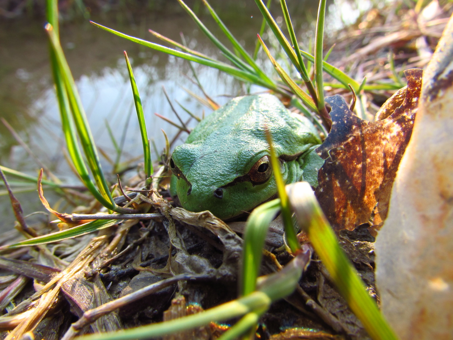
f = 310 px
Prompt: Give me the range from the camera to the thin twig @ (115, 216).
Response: Somewhere near 6.7 centimetres.

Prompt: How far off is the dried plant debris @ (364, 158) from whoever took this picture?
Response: 6.3 centimetres.

